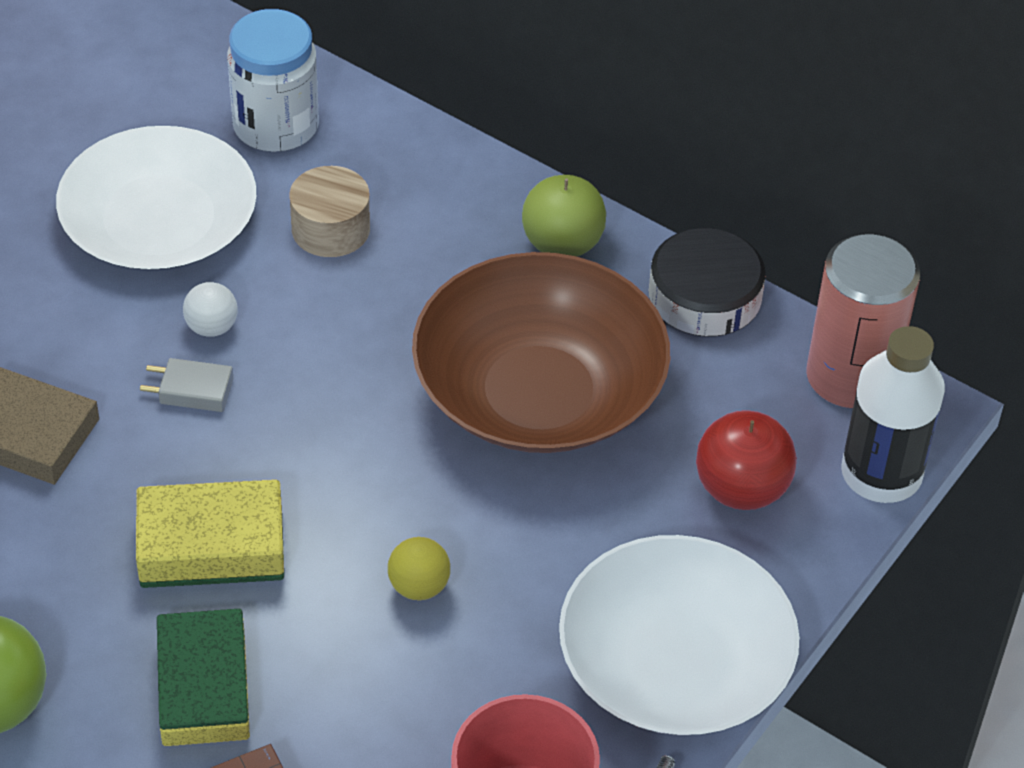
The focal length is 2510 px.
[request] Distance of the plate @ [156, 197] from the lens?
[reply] 1.93 meters
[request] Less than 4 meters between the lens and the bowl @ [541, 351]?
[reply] yes
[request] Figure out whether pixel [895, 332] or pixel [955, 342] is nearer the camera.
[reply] pixel [895, 332]
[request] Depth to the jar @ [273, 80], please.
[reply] 1.91 meters
